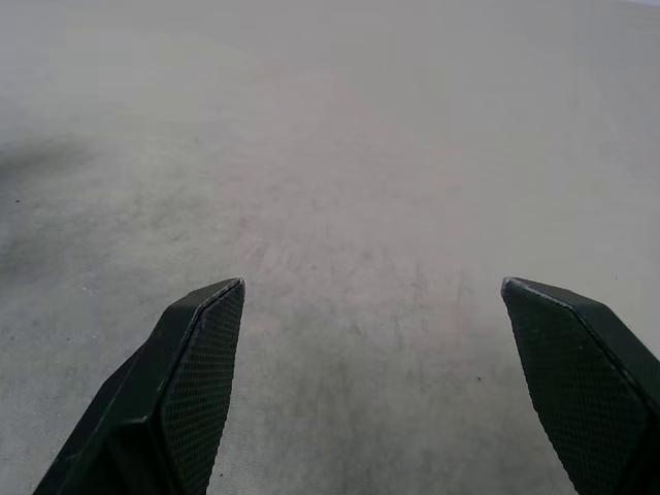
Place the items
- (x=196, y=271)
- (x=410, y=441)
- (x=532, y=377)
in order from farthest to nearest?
(x=196, y=271)
(x=410, y=441)
(x=532, y=377)

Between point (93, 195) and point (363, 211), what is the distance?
15.3cm

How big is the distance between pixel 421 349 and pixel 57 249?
0.593 ft

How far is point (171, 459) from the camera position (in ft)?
0.20

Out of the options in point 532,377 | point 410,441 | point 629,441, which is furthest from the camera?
point 410,441

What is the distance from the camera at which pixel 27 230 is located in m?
0.21

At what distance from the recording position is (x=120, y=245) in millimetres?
204

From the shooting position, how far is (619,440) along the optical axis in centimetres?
6.1

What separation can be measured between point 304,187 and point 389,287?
84mm

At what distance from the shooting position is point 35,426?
137 millimetres

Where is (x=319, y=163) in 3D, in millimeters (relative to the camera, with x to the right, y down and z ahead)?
(-4, -53, 254)

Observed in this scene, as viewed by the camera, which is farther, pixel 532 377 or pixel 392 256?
pixel 392 256

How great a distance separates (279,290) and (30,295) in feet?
0.36

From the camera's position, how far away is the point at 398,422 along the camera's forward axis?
5.73 inches

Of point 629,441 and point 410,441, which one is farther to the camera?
point 410,441

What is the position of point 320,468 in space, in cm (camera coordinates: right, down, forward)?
(-0.2, 7.3, 13.4)

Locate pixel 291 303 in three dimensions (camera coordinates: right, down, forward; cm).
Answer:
(-1.5, 2.5, 18.3)

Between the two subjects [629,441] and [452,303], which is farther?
[452,303]

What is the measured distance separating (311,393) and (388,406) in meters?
0.03

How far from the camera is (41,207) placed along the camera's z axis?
0.22 meters

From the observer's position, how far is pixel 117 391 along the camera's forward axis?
0.06 meters

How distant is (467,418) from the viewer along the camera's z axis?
0.15 m

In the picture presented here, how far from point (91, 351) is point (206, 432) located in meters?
0.11
